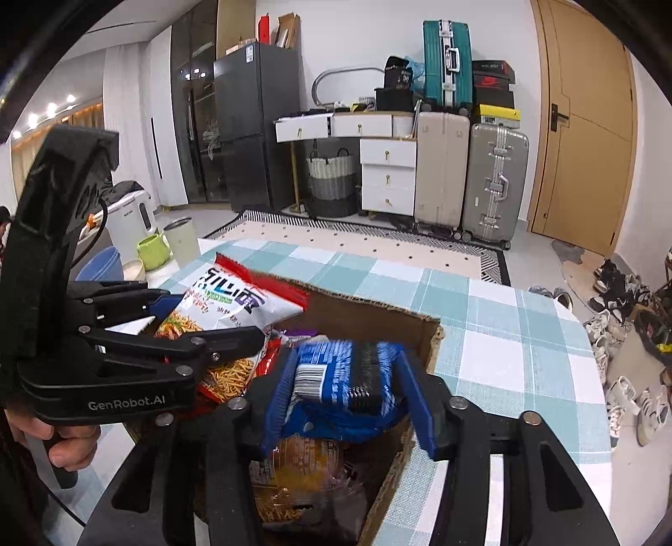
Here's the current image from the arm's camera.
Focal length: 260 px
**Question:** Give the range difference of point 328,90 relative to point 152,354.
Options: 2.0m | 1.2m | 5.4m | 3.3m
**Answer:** 2.0m

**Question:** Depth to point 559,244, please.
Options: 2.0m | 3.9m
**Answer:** 2.0m

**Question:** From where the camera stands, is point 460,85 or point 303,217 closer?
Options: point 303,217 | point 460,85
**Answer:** point 460,85

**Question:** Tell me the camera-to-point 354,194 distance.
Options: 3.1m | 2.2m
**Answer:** 2.2m

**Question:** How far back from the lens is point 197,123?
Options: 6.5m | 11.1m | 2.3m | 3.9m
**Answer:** 2.3m

